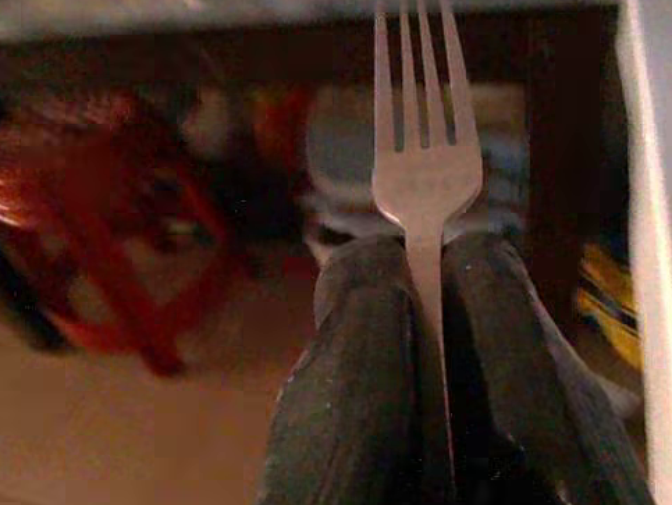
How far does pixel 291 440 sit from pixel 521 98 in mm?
453

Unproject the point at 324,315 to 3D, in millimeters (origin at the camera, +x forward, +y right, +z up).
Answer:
(76, -1, -8)

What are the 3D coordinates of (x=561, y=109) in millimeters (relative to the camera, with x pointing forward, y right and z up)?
(447, 187, 119)

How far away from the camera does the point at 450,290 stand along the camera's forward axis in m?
0.080

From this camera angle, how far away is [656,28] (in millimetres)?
289

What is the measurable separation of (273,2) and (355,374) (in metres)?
0.447

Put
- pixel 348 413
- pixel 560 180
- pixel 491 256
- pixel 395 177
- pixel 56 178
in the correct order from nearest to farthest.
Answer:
1. pixel 348 413
2. pixel 491 256
3. pixel 395 177
4. pixel 560 180
5. pixel 56 178

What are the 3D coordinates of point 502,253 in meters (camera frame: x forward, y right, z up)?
(0.083, 0.025, 0.000)

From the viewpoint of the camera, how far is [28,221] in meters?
0.924

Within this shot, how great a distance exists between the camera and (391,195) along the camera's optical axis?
0.108 m

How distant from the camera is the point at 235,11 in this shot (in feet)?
1.534

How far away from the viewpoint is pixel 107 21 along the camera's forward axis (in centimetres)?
52.4

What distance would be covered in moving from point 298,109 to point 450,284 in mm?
1048

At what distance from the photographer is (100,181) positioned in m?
0.906

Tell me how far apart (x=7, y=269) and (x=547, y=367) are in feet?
3.915

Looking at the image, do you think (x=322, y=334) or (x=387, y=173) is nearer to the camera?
(x=322, y=334)

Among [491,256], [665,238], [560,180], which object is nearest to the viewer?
[491,256]

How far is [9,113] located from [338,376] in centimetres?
113.0

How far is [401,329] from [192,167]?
3.388ft

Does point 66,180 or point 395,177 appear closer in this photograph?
point 395,177

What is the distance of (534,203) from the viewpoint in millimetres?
529

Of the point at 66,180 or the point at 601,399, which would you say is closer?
the point at 601,399

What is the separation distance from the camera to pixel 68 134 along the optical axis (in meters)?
0.922
